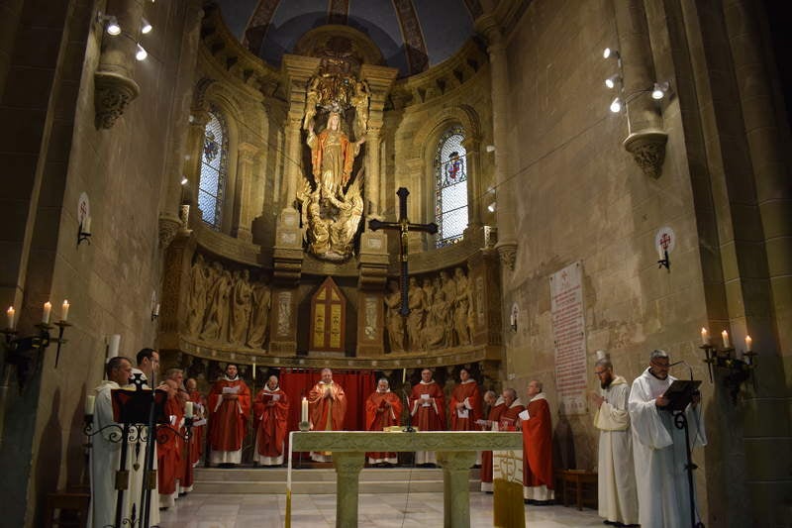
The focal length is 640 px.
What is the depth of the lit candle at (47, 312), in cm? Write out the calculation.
Edge pixels: (48, 300), (45, 325)
Actual span ≈ 22.1 cm
Span in the image = √((48 − 45)² + (325 − 300)²) = 25 px
Distance from the camera = focal length × actual span ÷ span in the image = 640 × 22.1 ÷ 25 = 565.8 cm
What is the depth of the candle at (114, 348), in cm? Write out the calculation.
Edge pixels: (115, 334), (111, 358)
Actual span ≈ 30.5 cm
Span in the image = √((115 − 111)² + (358 − 334)²) = 24 px
Distance from the camera = focal length × actual span ÷ span in the image = 640 × 30.5 ÷ 24 = 813.3 cm
